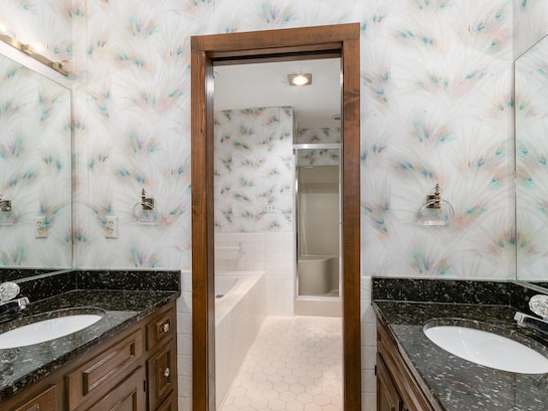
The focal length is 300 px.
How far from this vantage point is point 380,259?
141cm

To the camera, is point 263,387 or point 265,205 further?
point 265,205

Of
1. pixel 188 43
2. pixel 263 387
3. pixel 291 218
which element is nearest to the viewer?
pixel 188 43

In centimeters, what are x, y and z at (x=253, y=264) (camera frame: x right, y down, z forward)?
(-24, 72, 361)

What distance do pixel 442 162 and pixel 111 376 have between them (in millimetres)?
1618

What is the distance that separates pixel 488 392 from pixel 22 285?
5.72ft

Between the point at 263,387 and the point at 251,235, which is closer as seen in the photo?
the point at 263,387

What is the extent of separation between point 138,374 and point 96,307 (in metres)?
0.33

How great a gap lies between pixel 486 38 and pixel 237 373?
2.60 metres

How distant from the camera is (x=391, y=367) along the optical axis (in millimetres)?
1098

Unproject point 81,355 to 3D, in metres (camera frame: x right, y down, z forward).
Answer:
(-0.58, 0.46, 0.91)

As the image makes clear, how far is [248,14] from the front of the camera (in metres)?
1.50

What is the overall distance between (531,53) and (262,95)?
7.85 feet

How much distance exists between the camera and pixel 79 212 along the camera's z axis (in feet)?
5.44

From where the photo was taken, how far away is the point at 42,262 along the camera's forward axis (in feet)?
4.87

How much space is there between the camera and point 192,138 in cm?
152

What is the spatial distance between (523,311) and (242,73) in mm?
2556

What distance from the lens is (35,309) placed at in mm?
1284

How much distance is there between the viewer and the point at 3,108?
131 cm

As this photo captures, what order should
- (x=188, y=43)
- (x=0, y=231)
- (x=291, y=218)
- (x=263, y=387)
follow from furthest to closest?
(x=291, y=218), (x=263, y=387), (x=188, y=43), (x=0, y=231)

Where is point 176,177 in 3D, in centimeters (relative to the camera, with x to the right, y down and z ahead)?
(-51, -15, 157)

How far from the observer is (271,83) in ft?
9.53
